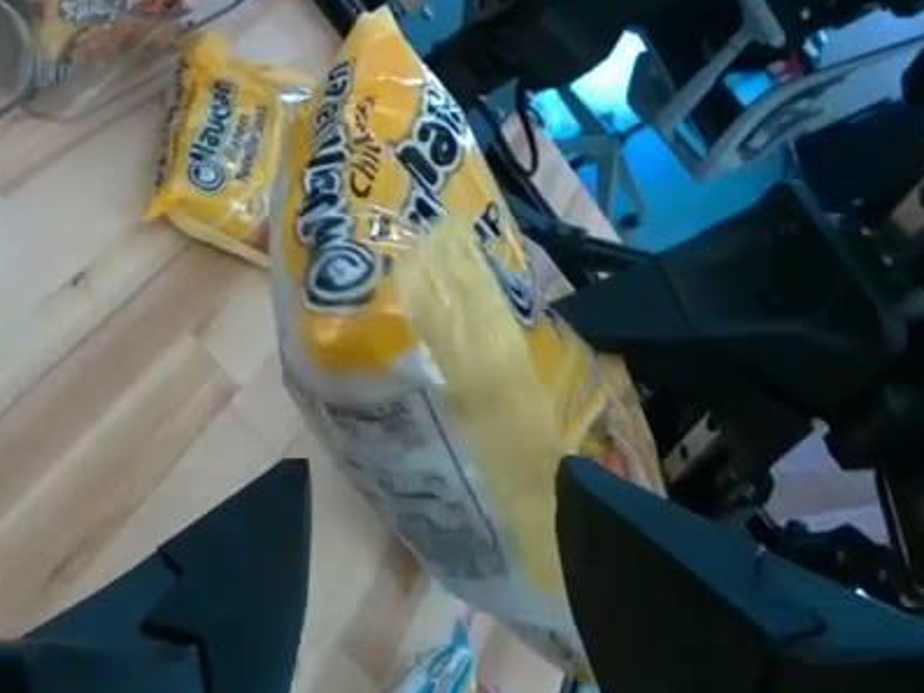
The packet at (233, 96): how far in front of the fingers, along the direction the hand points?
Something like 0.382m.
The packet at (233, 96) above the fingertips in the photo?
Yes.
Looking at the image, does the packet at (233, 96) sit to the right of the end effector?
No.
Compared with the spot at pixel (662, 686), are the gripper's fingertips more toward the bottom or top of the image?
The gripper's fingertips are nearer the top of the image than the spot at pixel (662, 686).
